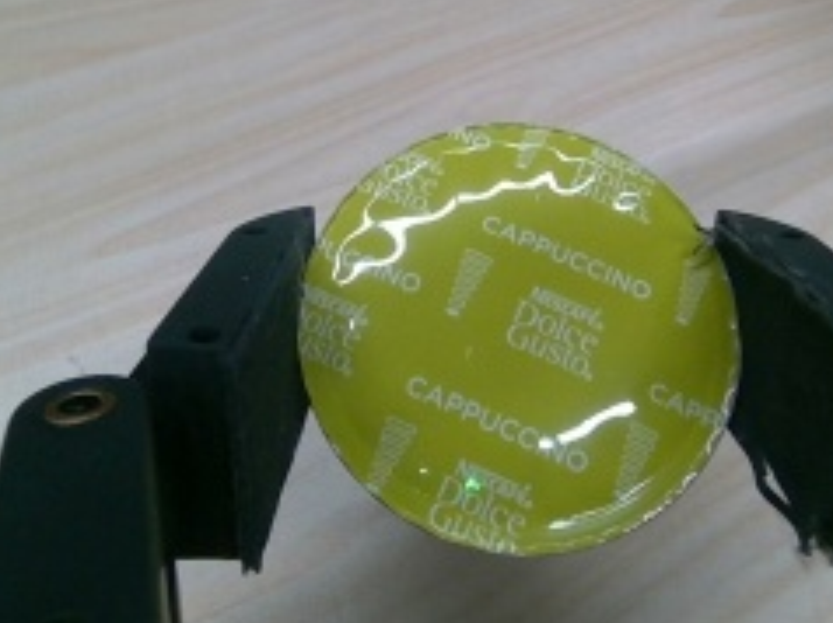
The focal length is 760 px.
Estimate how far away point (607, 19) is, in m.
0.21
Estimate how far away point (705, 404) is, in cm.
7.6
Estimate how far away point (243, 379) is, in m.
0.07
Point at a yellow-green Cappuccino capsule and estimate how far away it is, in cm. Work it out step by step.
Location: (519, 344)
Edges: (302, 339), (736, 339)
Span in the image = 736 - 302 = 434 px
Actual span ~ 4.6 cm
Depth = focal length * actual span / span in the image = 760 * 4.6 / 434 = 8.1 cm
